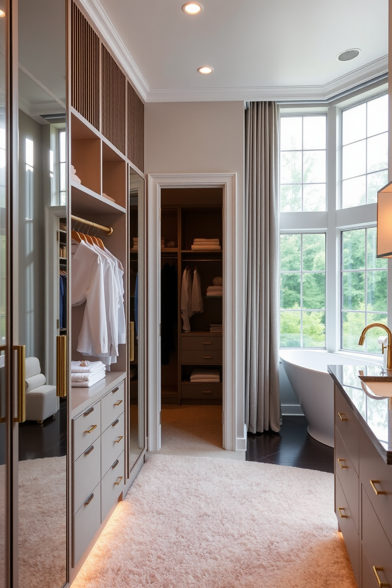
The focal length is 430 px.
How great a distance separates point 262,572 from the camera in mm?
2057

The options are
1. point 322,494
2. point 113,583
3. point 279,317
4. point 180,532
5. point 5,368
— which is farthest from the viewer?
point 279,317

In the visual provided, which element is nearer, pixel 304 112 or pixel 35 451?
pixel 35 451

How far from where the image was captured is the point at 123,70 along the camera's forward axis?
3.02 meters

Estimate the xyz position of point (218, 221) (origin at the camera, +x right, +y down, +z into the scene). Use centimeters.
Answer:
(29, -92, 541)

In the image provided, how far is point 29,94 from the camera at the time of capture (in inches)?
60.0

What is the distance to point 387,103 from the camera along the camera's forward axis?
3869 mm

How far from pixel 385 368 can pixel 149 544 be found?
157 cm

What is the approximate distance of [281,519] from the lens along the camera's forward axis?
2523mm

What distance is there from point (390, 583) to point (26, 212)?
168cm

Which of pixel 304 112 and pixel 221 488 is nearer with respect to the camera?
pixel 221 488

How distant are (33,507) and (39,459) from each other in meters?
0.16

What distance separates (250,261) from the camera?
4016 millimetres

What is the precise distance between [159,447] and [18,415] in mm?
2410

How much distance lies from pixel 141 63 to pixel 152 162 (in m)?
0.76

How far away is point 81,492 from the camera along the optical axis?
6.64 ft

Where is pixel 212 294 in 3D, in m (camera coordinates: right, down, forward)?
(0.19, 0.00, 5.06)

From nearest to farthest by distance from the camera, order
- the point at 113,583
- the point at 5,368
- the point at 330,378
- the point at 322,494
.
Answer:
the point at 5,368 < the point at 113,583 < the point at 322,494 < the point at 330,378

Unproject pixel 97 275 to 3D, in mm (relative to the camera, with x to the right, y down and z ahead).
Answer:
(-583, -111, 2523)

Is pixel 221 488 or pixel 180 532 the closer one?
pixel 180 532

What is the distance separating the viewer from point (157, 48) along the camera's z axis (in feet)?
9.52

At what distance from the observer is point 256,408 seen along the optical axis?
13.1 ft

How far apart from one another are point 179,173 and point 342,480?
2575 millimetres
